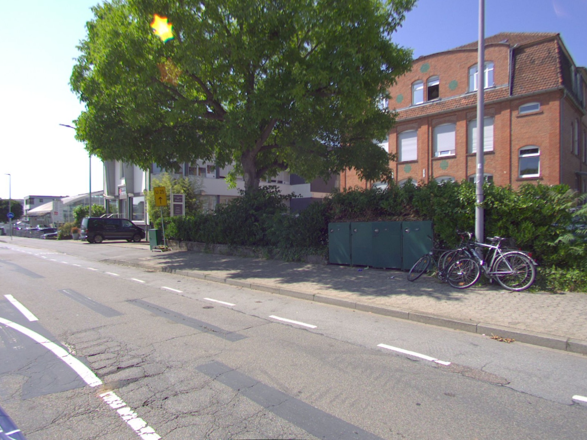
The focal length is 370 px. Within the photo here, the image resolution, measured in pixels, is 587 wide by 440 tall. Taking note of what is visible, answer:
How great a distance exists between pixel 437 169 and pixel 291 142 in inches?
765

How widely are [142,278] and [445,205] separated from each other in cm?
840

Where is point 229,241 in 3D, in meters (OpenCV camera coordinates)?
(-2.50, 0.81, 14.13)

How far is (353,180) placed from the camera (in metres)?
34.5

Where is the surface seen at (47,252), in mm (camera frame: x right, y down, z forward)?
(-16262, 2068, 23291)

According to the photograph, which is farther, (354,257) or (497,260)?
(354,257)

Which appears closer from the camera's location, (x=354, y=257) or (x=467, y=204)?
(x=467, y=204)

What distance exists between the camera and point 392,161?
1452cm

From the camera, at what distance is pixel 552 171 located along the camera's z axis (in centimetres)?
2420

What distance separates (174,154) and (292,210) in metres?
6.37

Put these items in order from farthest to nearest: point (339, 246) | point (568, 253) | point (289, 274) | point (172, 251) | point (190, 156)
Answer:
point (172, 251), point (190, 156), point (339, 246), point (289, 274), point (568, 253)

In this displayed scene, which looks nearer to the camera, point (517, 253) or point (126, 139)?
point (517, 253)

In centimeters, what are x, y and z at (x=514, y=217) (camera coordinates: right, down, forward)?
(442, -6, 760)

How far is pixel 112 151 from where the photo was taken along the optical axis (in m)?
12.6

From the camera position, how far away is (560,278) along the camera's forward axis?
7103 mm

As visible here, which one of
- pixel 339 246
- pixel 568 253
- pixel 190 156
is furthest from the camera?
pixel 190 156

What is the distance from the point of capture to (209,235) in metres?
15.2

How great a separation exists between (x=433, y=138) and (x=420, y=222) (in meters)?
23.0

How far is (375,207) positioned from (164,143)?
29.6 ft

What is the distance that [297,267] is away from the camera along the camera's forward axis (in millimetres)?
10977

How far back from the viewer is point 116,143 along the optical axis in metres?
12.8

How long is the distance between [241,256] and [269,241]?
1.53m

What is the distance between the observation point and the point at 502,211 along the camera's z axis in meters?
7.77
